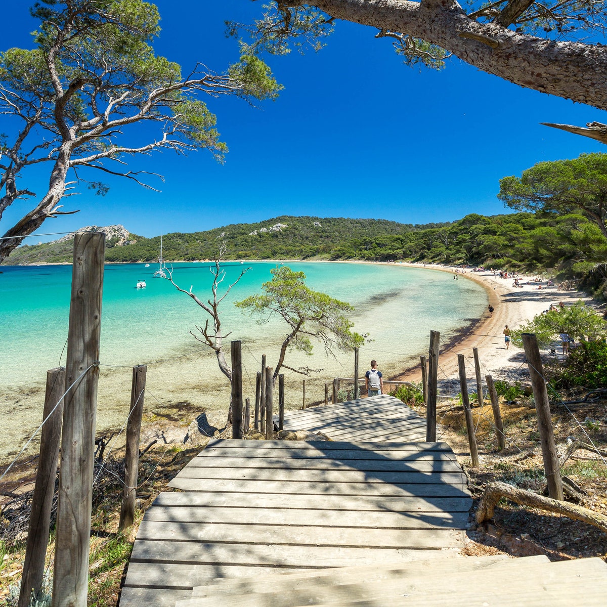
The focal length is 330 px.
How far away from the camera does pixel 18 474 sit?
7176mm

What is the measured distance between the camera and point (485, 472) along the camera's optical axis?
3836mm

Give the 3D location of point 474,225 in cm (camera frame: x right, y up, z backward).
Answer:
(3121, 1419, -6003)

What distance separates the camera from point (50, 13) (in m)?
4.47

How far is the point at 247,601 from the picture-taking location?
1.50 meters

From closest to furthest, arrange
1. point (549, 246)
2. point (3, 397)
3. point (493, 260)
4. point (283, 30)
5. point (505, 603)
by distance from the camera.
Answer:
1. point (505, 603)
2. point (283, 30)
3. point (3, 397)
4. point (549, 246)
5. point (493, 260)

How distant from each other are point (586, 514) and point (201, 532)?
2.49 meters

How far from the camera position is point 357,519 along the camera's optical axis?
7.84ft

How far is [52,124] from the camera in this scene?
555cm

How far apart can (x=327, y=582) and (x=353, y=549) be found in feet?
1.93

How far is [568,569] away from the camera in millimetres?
1278

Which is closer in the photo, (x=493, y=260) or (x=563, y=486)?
(x=563, y=486)

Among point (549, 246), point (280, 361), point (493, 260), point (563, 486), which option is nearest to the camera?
point (563, 486)

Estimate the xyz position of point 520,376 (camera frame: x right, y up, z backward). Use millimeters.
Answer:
(7039, -2357, -10664)

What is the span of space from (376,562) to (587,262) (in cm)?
2268

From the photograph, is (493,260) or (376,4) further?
(493,260)

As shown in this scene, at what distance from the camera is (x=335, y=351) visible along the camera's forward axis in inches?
701

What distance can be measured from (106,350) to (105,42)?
54.0 ft

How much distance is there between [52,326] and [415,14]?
30807mm

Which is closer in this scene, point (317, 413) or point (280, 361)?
point (317, 413)

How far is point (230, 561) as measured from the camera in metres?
2.05

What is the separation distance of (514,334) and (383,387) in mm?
5271

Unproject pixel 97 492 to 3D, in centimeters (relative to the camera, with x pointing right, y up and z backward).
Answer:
(-267, -246, -426)
